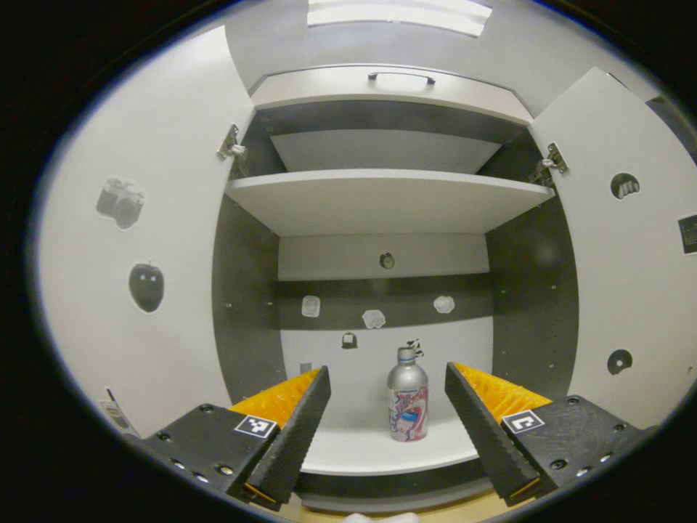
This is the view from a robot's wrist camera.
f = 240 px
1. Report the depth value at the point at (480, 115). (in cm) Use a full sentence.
The scene depth at the point at (480, 115) is 25.4 cm.
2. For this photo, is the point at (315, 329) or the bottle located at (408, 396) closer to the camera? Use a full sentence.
Checking the point at (315, 329) against the bottle located at (408, 396), the one with less depth is the bottle located at (408, 396).
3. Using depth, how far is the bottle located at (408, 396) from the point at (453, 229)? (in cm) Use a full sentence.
A string stretched from the bottle located at (408, 396) to the point at (453, 229) would measure 38.0 cm.
